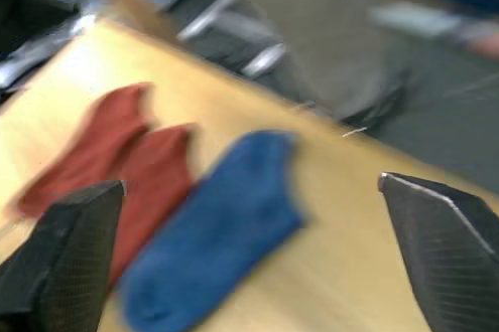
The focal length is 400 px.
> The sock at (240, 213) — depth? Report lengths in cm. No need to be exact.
about 28 centimetres
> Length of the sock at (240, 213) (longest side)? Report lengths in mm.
about 154 millimetres
